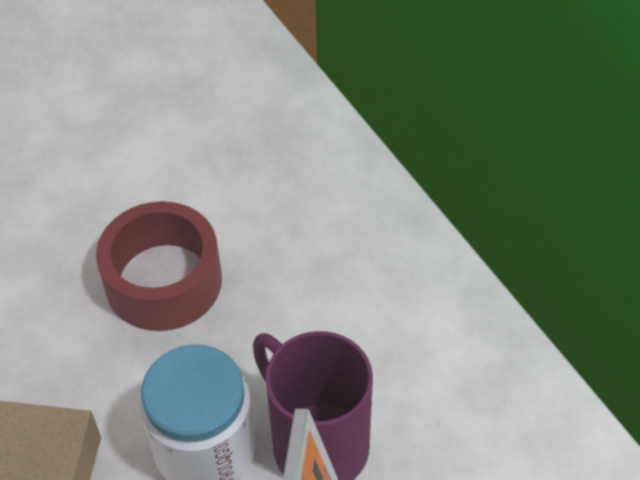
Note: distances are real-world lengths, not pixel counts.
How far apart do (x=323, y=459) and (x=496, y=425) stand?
0.243 m

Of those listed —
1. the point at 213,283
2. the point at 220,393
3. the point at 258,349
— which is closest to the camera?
the point at 220,393

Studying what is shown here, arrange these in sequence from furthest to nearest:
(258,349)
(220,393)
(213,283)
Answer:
(213,283) → (258,349) → (220,393)

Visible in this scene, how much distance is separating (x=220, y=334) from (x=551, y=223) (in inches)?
20.58

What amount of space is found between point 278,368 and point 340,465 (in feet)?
0.280

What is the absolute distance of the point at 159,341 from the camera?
3.107 feet

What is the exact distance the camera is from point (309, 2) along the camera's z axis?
2199 mm

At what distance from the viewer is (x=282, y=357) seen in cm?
82.3

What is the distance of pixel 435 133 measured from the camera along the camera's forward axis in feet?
4.903

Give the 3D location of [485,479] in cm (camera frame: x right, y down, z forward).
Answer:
(12.6, 18.2, 87.1)

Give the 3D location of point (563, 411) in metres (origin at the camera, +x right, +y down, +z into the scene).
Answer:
(0.192, 0.135, 0.904)

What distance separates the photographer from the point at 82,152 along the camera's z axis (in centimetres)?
106.9

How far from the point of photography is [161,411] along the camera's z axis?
799 mm

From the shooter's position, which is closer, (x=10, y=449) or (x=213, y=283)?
(x=10, y=449)

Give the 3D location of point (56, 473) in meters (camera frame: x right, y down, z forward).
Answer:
(-0.190, 0.169, 0.829)

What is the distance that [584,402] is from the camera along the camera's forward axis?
90.8 cm

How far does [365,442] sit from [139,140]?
1.288ft

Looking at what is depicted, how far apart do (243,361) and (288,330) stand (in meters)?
0.047

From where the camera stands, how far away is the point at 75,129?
108.6cm

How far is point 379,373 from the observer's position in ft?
3.040

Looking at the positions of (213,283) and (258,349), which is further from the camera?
(213,283)

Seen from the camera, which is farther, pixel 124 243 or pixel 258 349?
pixel 124 243

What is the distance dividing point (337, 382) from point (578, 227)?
0.502 metres
